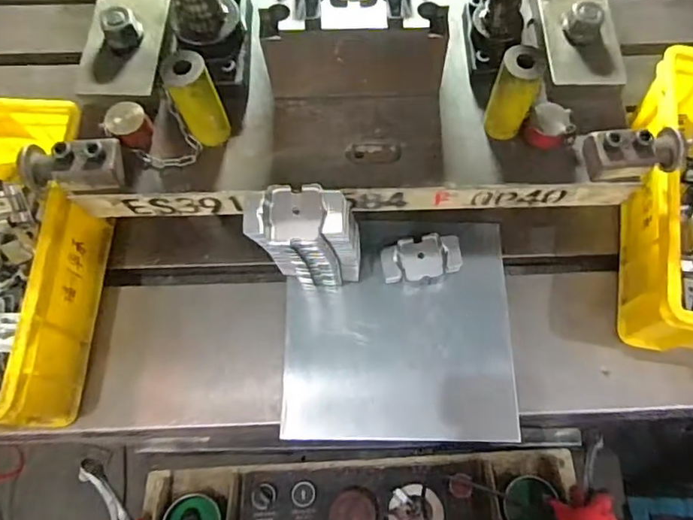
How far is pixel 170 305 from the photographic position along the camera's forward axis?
635 mm

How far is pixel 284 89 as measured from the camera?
1.972 ft

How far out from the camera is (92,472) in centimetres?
71.0

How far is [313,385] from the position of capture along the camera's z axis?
608mm

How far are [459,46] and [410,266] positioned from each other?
0.848ft

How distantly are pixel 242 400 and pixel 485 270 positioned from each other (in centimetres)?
32.5

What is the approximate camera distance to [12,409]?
49.8 cm

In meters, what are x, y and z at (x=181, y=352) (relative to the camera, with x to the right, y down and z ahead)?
(-0.187, 0.108, 0.626)

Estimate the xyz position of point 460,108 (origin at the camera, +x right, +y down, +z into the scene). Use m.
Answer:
(0.127, -0.165, 0.581)

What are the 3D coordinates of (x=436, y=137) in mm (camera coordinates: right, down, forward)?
(99, -131, 572)

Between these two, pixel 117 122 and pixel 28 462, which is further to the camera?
pixel 28 462

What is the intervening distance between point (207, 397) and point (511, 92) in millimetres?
462

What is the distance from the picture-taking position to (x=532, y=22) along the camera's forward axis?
632 millimetres

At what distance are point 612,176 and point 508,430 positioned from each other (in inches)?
11.73

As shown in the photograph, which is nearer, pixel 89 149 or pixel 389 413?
pixel 89 149

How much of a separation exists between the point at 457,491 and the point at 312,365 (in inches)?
10.48

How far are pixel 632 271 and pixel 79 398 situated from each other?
0.653m

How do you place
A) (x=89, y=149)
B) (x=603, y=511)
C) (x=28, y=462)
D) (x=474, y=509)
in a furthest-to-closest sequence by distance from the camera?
(x=28, y=462), (x=474, y=509), (x=603, y=511), (x=89, y=149)

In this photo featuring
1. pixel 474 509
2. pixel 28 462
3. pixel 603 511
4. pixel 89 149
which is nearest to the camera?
pixel 89 149

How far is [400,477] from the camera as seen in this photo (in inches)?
27.29

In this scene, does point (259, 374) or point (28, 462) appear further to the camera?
point (28, 462)

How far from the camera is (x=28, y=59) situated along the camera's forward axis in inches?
29.67

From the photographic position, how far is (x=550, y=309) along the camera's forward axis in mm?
630
